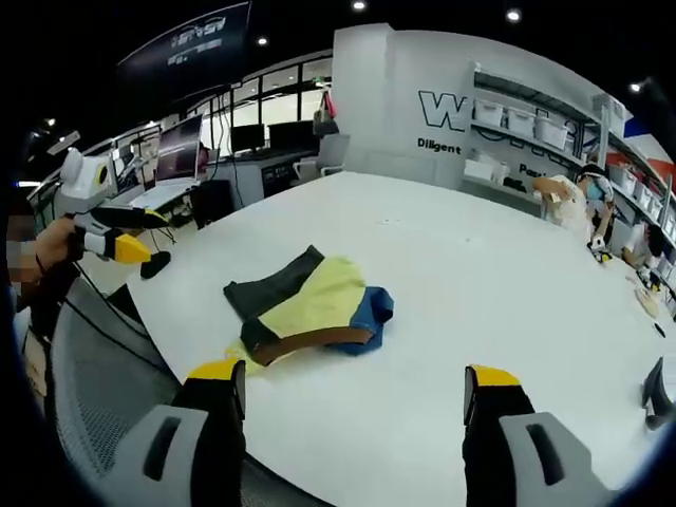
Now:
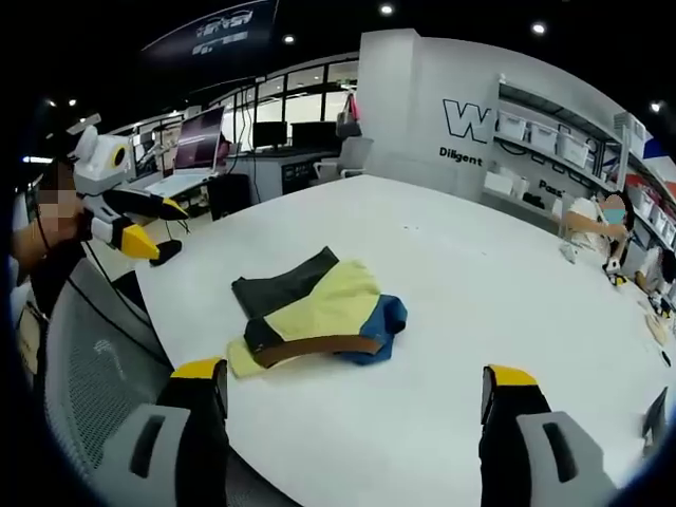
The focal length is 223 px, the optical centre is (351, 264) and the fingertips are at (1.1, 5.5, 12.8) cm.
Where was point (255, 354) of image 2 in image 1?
[252, 353]
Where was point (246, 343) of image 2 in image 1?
[243, 344]
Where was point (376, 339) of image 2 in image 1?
[366, 329]
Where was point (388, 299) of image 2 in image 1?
[374, 290]
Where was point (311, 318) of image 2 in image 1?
[302, 314]
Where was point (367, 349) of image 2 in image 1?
[358, 339]
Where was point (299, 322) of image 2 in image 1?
[292, 319]
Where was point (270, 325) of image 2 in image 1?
[265, 325]
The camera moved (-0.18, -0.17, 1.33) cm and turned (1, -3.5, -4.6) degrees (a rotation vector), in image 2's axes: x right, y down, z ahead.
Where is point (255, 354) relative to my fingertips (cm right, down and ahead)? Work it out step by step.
Same point in image 1: (252, 353)
Lens distortion: too large to triangulate
Depth by eye ≈ 21.9 cm
Right of the camera ≈ -10.8 cm
Down from the camera ≈ 10.1 cm
Offset = (right, down, depth) - fingertips = (-10.8, 10.1, 21.9) - (1.1, 5.5, 12.8) = (-11.9, 4.6, 9.1) cm
Between the fingers? no
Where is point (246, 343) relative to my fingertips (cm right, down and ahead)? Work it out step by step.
Same point in image 1: (243, 344)
Lens distortion: too large to triangulate
Depth by eye ≈ 23.5 cm
Right of the camera ≈ -12.6 cm
Down from the camera ≈ 9.6 cm
Offset = (right, down, depth) - fingertips = (-12.6, 9.6, 23.5) - (1.1, 5.5, 12.8) = (-13.7, 4.1, 10.7) cm
Between the fingers? no
